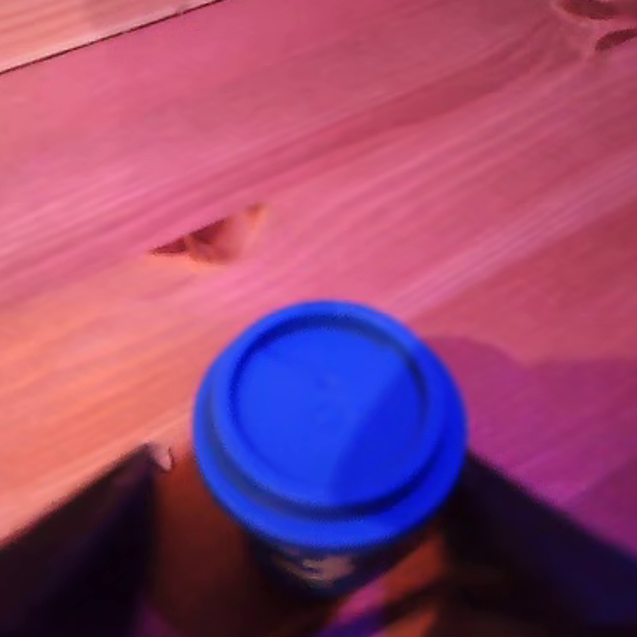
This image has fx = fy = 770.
Now find how far the blue coffee capsule at (326,431) is from the pine table at (599,166).
Answer: About 12.3cm.
Quick check: width of the blue coffee capsule at (326,431)?
Answer: It measures about 3.3cm.
I want to know how far the pine table at (599,166) is from the camera.
Answer: 18.4cm, roughly.
